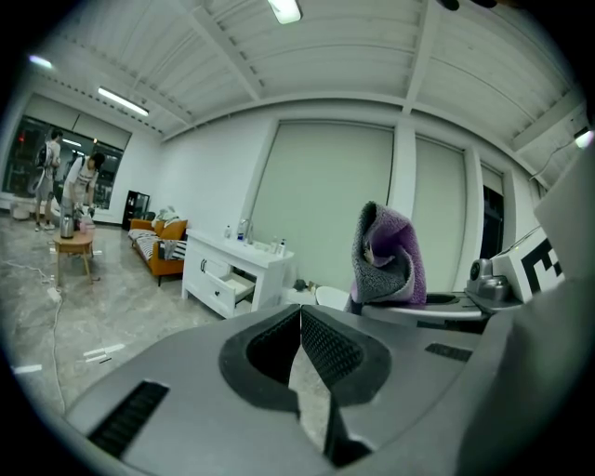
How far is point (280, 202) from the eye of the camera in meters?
1.631

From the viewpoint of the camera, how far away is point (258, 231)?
1.686 metres

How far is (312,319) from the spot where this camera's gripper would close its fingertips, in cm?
2.0

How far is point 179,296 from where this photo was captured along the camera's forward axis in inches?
47.66

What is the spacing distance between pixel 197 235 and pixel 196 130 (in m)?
2.785

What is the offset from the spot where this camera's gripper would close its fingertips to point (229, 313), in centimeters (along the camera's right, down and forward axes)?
(-46.6, 44.7, 67.5)

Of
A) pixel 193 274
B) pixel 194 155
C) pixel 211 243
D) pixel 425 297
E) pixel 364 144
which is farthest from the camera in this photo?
pixel 194 155

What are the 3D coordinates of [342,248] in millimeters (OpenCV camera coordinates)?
(438, 126, 1405)

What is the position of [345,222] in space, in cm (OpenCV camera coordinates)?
(47.1, -14.4, 141.4)

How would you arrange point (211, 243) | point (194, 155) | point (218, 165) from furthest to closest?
point (194, 155) → point (218, 165) → point (211, 243)

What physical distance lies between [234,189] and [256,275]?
123.4cm

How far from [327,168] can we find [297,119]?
95.7 cm

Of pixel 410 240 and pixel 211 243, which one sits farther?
pixel 211 243

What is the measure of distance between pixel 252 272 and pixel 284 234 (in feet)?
2.315

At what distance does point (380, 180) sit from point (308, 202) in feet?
2.727

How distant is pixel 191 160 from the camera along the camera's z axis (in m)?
2.038

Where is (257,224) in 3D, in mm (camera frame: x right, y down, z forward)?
(-534, -149, 1699)

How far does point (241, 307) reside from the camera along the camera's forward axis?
991 millimetres

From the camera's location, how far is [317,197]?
59.48 inches

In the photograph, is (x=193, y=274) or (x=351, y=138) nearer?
(x=193, y=274)

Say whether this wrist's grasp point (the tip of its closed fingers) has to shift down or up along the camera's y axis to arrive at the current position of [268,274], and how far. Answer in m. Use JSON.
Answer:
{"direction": "down", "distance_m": 0.228}

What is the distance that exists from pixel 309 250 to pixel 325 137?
1416 millimetres

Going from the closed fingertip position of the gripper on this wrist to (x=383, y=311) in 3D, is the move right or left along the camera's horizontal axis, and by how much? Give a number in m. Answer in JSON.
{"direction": "right", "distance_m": 0.058}

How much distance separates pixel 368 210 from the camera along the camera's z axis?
93mm

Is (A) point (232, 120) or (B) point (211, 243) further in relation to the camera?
(A) point (232, 120)

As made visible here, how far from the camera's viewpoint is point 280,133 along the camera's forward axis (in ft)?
5.632

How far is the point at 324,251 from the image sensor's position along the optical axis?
1.453m
